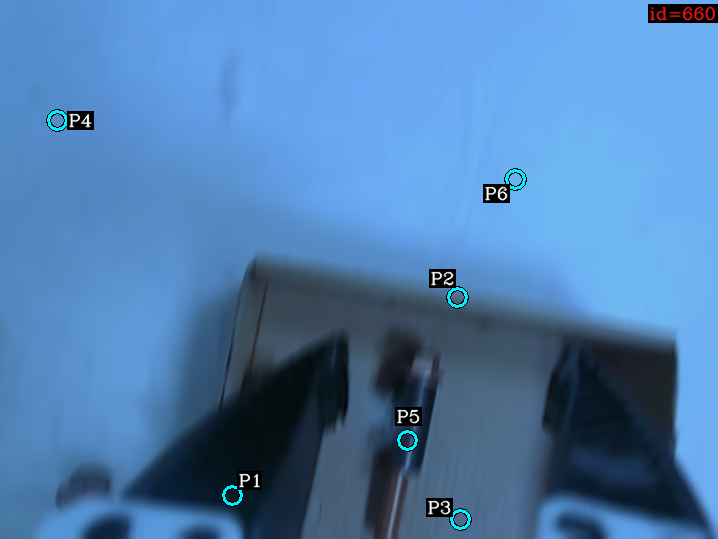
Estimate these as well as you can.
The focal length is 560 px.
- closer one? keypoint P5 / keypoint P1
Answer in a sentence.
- The closer one is keypoint P1.
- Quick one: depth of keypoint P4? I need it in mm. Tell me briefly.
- Roughly 232 millimetres.
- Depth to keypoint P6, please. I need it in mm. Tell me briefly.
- Maybe 248 millimetres.
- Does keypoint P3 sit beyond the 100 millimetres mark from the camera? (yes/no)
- Yes.
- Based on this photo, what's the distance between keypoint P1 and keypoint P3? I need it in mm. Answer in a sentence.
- I'd say 180 millimetres.
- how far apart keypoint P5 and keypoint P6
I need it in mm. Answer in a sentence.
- I get 121 millimetres.
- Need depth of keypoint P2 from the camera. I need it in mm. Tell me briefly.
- 183 millimetres from the camera.
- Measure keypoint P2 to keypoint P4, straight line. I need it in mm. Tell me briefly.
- Just about 175 millimetres.
